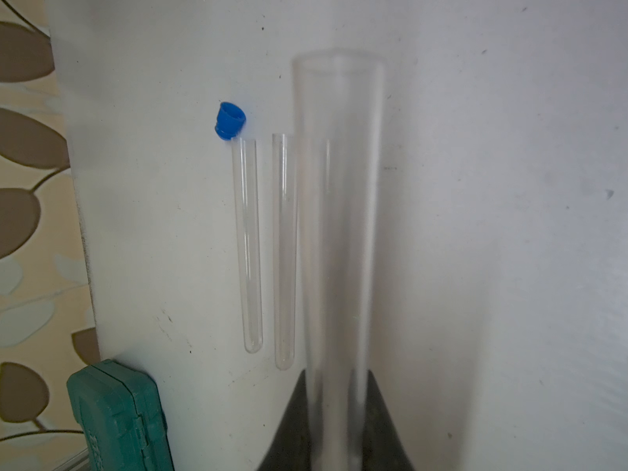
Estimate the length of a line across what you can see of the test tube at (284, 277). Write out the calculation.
Real size ~ 15.6 cm
Opposite edges: (284, 134), (285, 369)
Apparent size = sqrt((285 - 284)**2 + (369 - 134)**2) = 235 px
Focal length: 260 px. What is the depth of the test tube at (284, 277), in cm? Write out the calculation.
Distance = focal length * real size / apparent size = 260 * 15.6 / 235 = 17.3 cm
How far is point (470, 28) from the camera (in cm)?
10.4
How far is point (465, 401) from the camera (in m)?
0.128
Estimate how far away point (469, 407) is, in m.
0.128
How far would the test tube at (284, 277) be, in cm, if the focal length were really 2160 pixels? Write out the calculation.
Distance = focal length * real size / apparent size = 2160 * 15.6 / 235 = 143.4 cm
